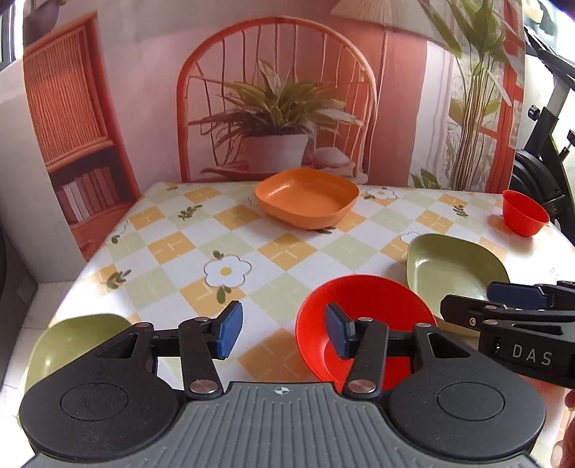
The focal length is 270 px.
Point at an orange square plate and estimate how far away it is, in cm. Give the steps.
Location: (307, 197)
Edge pixels: (258, 185), (351, 211)
Size in pixels = sqrt((351 - 258)^2 + (211 - 185)^2) = 97 px
True size ≈ 15.4 cm
Depth = focal length * true size / size in pixels = 270 * 15.4 / 97 = 42.9 cm
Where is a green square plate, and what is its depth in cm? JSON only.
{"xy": [449, 268], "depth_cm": 30.5}
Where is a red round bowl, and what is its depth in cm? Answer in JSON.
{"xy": [377, 297], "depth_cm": 22.3}
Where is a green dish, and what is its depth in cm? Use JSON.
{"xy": [68, 338], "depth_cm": 21.0}
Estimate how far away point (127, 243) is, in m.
0.368
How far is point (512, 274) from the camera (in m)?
0.291
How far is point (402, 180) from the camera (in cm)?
62.8
